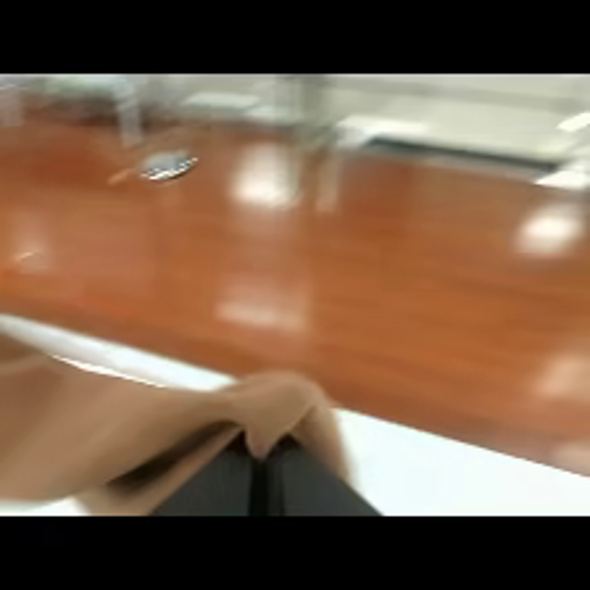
1. Along the viewing direction, how far away is the surface at x=117, y=96? Use mm. Tell me briefly.
Roughly 1008 mm from the viewpoint.
2. depth from camera for the surface at x=46, y=193
Use mm. Tell me briefly.
Roughly 807 mm.
3. Distance of the surface at x=441, y=135 from the lens? Use mm. Tell me briefly.
Estimated at 841 mm.
4. Tell me the distance between the camera and the surface at x=269, y=104. Use mm. Answer in a sentence.
It's 946 mm away.
5. From the camera's viewpoint, is the surface at x=177, y=125 closer in than the surface at x=177, y=267?
no
6. Estimate depth: the surface at x=85, y=167. Use mm. Tell me briefly.
Maybe 852 mm.
7. Distance between the surface at x=177, y=125 and the surface at x=269, y=104 please
Use mm. Tell me briefly.
148 mm
